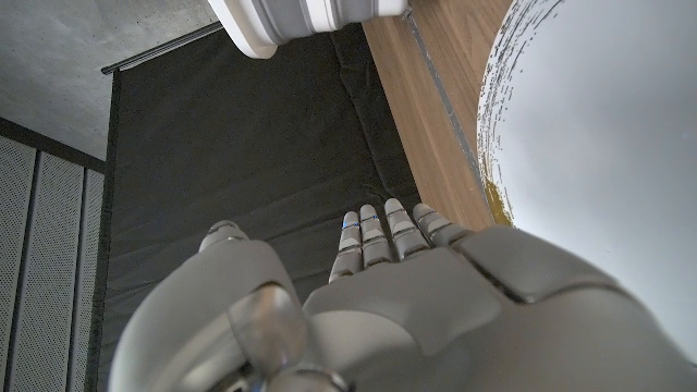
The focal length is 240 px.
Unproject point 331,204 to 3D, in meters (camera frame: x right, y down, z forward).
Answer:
(-0.029, 0.004, 0.598)

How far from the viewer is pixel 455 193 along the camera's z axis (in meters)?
0.390

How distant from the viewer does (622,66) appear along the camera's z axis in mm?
135

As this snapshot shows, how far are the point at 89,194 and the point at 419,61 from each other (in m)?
1.774

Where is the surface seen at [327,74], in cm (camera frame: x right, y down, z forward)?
(-4.8, -35.3, 72.6)

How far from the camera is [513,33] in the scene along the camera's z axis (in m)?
0.188

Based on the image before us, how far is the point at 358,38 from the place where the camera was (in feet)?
2.466

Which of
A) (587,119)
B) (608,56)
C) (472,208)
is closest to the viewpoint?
(608,56)

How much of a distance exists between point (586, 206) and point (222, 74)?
925mm

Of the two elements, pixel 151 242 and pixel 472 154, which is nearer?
pixel 472 154

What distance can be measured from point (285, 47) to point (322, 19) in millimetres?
589

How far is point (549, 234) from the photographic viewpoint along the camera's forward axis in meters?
0.217

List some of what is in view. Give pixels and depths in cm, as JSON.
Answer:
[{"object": "bucket", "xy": [306, 16], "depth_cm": 28.2}, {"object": "plate", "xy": [610, 163], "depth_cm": 15.5}]

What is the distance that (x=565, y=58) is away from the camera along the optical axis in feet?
0.535

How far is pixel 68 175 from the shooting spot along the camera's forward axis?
1.232 meters

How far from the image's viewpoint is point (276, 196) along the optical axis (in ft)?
2.058

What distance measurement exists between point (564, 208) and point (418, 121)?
0.313m

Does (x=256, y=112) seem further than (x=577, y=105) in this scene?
Yes
